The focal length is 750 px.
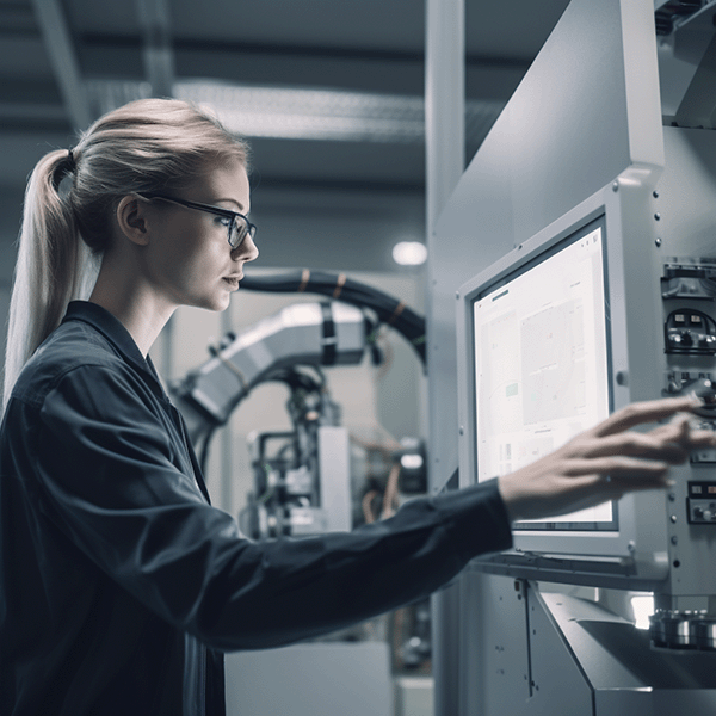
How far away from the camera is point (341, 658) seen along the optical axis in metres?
2.62

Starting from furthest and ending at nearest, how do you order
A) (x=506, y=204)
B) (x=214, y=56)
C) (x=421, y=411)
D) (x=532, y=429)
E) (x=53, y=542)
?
(x=421, y=411)
(x=214, y=56)
(x=506, y=204)
(x=532, y=429)
(x=53, y=542)

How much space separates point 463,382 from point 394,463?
6.27 feet

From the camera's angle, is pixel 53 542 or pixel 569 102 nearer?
pixel 53 542

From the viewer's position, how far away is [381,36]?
10.6ft

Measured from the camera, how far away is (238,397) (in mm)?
2881

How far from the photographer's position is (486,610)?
1.31 metres

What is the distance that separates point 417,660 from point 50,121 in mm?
3062

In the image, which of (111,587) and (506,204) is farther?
(506,204)

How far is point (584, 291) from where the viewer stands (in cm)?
85

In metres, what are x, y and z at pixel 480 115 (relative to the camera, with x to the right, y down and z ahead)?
(0.59, -1.18, 3.62)

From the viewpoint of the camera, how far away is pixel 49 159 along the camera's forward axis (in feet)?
3.17

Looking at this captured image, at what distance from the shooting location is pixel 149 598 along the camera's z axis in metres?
0.62

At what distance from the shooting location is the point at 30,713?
2.32ft

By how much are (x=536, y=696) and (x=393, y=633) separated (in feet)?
8.07

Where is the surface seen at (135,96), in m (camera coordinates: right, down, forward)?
(-1.04, -1.22, 3.47)

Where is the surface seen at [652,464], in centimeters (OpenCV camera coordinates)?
(22, 8, 56)

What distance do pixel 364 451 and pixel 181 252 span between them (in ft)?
7.77

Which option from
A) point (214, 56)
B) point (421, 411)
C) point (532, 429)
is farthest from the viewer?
point (421, 411)

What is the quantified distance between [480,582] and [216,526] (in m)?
0.84

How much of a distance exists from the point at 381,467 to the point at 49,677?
2.49m

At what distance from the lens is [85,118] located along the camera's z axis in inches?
136

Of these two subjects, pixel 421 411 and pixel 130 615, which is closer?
pixel 130 615
